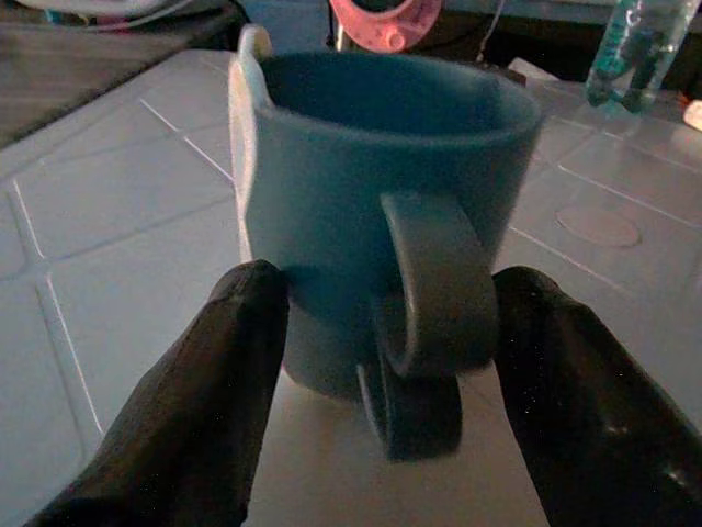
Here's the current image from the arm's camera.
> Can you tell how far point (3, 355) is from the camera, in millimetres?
149 millimetres or so.
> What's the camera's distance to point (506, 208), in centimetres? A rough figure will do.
9 centimetres or so.
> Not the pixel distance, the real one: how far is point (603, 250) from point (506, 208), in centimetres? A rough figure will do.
That's roughly 16 centimetres.
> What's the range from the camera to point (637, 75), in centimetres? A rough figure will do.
About 40 centimetres from the camera.
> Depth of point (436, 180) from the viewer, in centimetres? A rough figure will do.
About 8 centimetres.
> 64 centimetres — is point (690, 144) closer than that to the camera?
Yes
